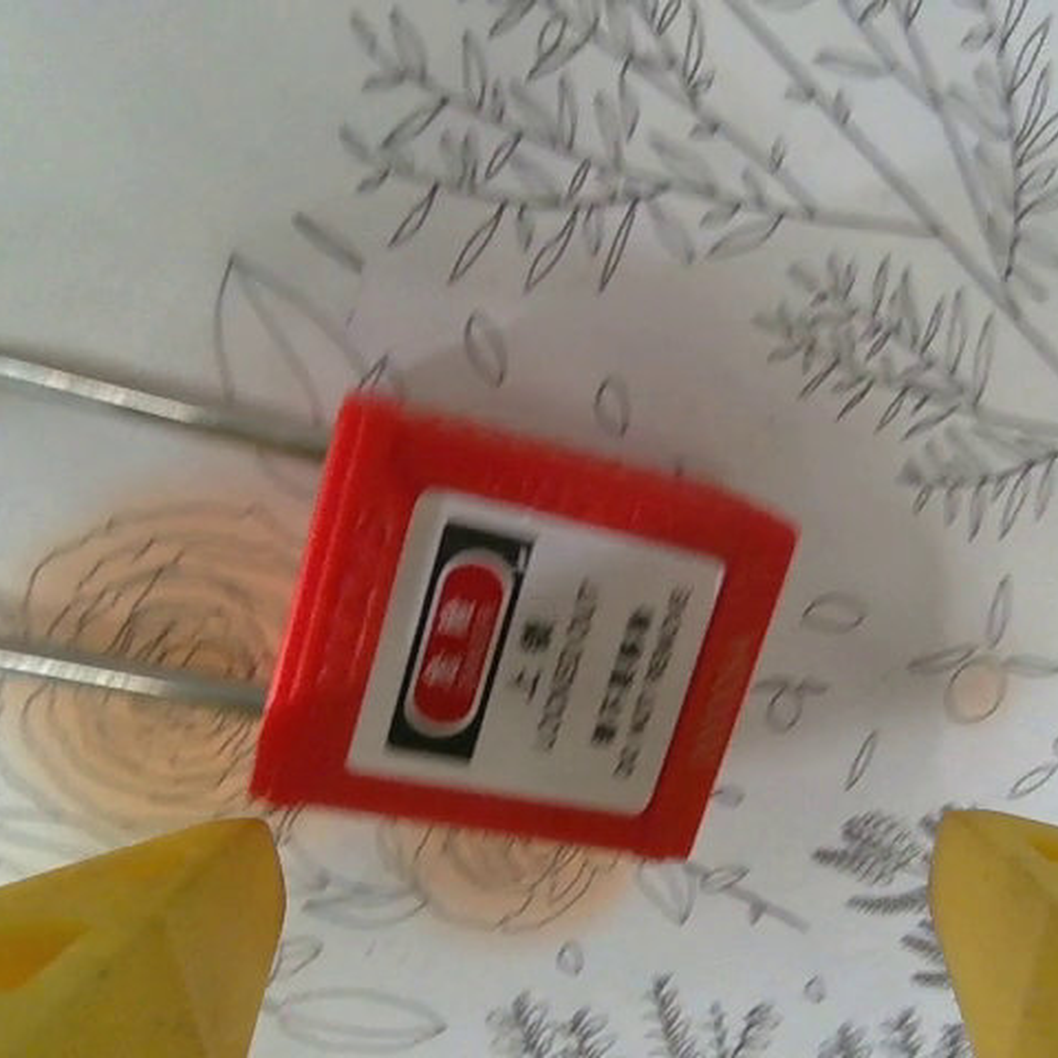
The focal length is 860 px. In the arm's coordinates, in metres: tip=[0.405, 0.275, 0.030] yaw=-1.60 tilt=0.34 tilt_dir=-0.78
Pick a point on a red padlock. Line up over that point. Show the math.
Red padlock: pixel (525, 640)
Where the gripper would land: (608, 856)
Gap right in the image ≈ -0.010 m
Gap up in the image ≈ 0.028 m
Image right, in the arm's axes = (cos(yaw), sin(yaw)) = (cos(-1.60), sin(-1.60)) = (-0.029, -1.000)
Image up, in the arm's axes = (-sin(yaw), cos(yaw)) = (1.000, -0.029)
Move = gap right × image right + gap up × image up = -0.010 × (-0.029, -1.000) + 0.028 × (1.000, -0.029) = (0.028, 0.009) m
New position = tip + move = (0.405, 0.275) + (0.028, 0.009) = (0.433, 0.284) m
Distance to move = √(0.028² + 0.009²) = 0.029 m
Lined up already (within 0.02 m)? 0.029 ≥ 0.02, so no
